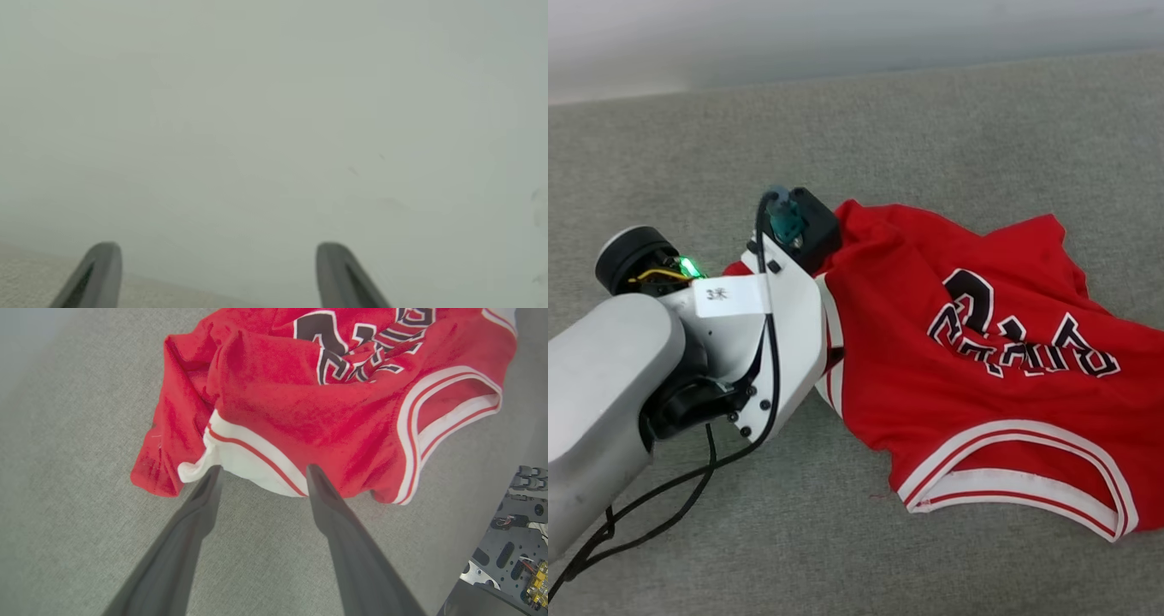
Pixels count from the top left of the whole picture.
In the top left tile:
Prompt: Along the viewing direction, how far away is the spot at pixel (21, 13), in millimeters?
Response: 582

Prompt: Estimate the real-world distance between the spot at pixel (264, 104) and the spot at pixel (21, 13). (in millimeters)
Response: 305

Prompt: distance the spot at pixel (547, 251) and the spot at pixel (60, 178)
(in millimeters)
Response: 601

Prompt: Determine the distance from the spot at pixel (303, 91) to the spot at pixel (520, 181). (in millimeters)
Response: 263

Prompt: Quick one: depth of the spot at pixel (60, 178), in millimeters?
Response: 622

